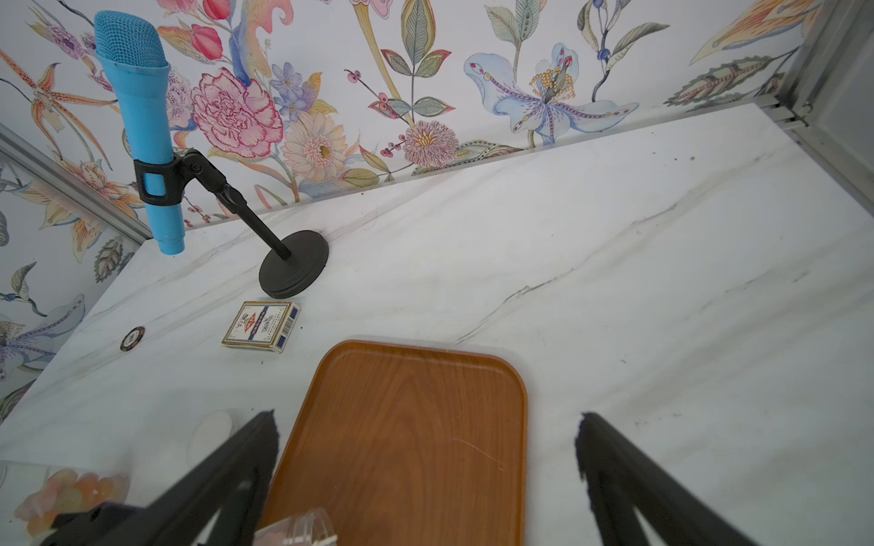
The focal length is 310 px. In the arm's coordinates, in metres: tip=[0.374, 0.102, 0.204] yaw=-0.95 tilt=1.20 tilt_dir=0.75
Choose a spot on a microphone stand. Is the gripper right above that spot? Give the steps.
Microphone stand: pixel (296, 260)
Spot straight below the gripper: (507, 501)
Error right in the image: about -0.264 m
Error up in the image: about 0.276 m
Image right, in the arm's axes = (cos(yaw), sin(yaw)) = (cos(-0.95), sin(-0.95)) = (0.582, -0.813)
Image up, in the arm's axes = (-sin(yaw), cos(yaw)) = (0.813, 0.582)
Move = error right * image right + error up * image up = -0.264 * (0.582, -0.813) + 0.276 * (0.813, 0.582) = (0.071, 0.375) m
New position = tip + move = (0.374, 0.102) + (0.071, 0.375) = (0.445, 0.477) m
Length of the move = sqrt(0.071^2 + 0.375^2) = 0.382 m
Lined up (within 0.02 m)? 0.382 >= 0.02, so no
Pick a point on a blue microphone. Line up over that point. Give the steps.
Blue microphone: pixel (129, 42)
Spot straight below the gripper: (507, 501)
Error right in the image: about -0.230 m
Error up in the image: about 0.269 m
Image right, in the arm's axes = (cos(yaw), sin(yaw)) = (cos(-0.95), sin(-0.95)) = (0.582, -0.813)
Image up, in the arm's axes = (-sin(yaw), cos(yaw)) = (0.813, 0.582)
Move = error right * image right + error up * image up = -0.230 * (0.582, -0.813) + 0.269 * (0.813, 0.582) = (0.085, 0.344) m
New position = tip + move = (0.374, 0.102) + (0.085, 0.344) = (0.459, 0.446) m
Length of the move = sqrt(0.085^2 + 0.344^2) = 0.354 m
Lined up already (within 0.02 m)? 0.354 >= 0.02, so no
